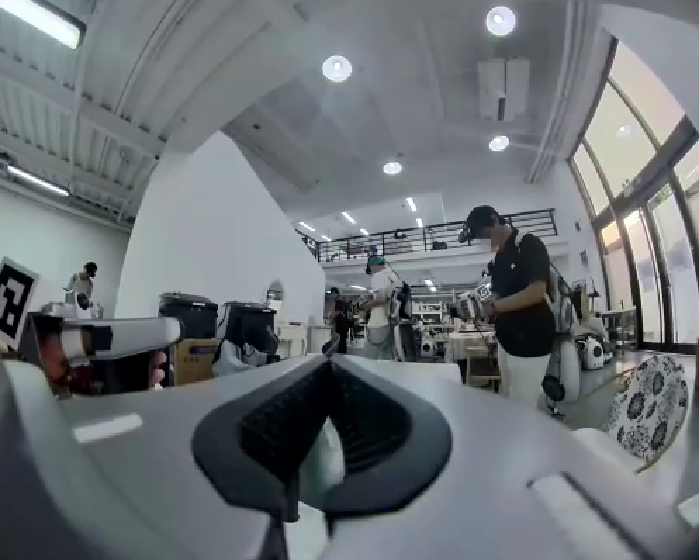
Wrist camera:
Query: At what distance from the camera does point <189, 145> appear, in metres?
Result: 1.372
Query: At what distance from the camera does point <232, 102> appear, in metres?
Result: 1.047
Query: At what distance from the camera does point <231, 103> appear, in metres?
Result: 1.059
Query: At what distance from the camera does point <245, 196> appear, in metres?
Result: 2.966
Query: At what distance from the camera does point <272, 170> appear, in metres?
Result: 6.400
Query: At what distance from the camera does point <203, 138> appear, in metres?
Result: 1.306
